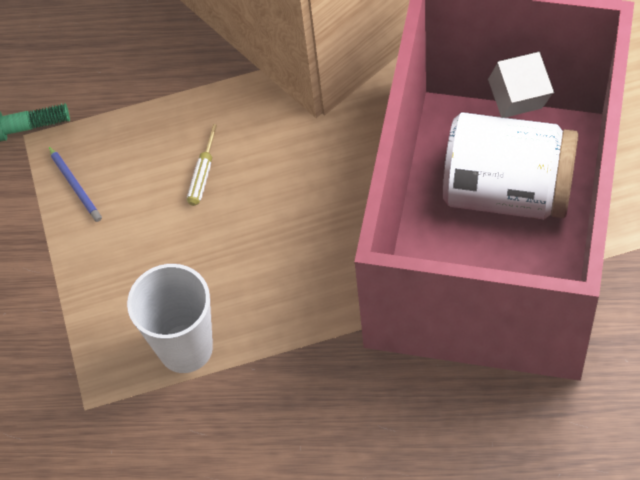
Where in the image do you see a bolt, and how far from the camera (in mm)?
(32, 119), 1476 mm

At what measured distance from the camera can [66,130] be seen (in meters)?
1.492

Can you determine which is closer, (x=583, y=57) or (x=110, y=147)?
(x=583, y=57)

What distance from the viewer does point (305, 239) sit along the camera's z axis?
55.53 inches

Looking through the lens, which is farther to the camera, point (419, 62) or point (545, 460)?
point (419, 62)

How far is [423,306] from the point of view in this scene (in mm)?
1250

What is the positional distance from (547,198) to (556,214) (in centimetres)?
2.8

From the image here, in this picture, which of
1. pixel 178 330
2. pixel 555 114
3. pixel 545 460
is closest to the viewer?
pixel 545 460

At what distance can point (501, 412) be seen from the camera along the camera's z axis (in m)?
1.311

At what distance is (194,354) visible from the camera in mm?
1314

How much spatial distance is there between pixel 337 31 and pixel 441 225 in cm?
21.1

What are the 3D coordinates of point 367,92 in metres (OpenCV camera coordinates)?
(0.048, -0.151, 1.488)

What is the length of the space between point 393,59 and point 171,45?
23.5cm

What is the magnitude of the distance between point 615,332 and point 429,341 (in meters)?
0.176

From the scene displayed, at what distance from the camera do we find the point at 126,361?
4.465ft

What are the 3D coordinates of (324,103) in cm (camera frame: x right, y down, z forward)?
(0.5, -13.7, 146.2)

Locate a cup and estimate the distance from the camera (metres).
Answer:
(173, 312), 1.350 metres

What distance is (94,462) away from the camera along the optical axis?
1315 mm

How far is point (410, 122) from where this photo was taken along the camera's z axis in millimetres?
1374
